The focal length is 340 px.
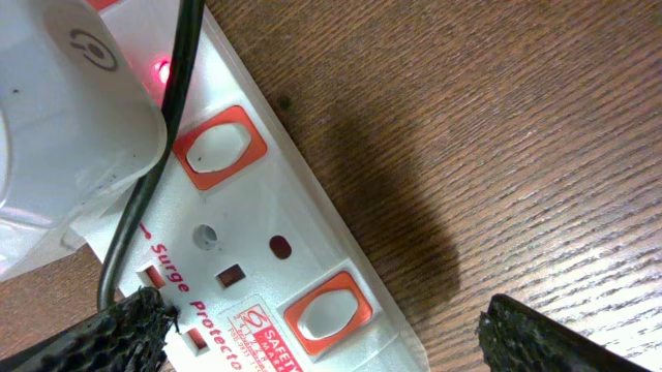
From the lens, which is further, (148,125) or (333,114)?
(333,114)

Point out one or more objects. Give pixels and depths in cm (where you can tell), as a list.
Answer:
- small red lamp (160, 70)
- white adapter (62, 114): 5.8 cm
- socket (271, 211): 9.0 cm

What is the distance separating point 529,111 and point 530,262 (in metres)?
0.05

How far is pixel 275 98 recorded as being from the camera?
10.9cm

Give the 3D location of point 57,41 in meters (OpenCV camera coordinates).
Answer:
(-0.047, -0.025, 0.058)

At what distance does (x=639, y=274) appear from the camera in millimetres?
101

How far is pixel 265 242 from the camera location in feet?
0.30

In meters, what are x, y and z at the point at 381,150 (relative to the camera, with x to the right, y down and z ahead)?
(0.017, -0.011, 0.107)

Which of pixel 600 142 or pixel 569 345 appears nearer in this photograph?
pixel 569 345

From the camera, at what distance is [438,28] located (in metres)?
0.10

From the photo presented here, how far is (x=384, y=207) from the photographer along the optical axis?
110 mm

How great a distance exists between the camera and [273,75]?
0.356ft

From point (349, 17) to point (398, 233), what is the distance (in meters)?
0.07

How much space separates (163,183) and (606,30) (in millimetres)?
129

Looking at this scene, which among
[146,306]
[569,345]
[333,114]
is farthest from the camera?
[333,114]

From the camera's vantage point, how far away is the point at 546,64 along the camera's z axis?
0.10 meters

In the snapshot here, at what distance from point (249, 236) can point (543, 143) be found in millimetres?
90

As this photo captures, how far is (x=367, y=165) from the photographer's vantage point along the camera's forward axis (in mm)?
109
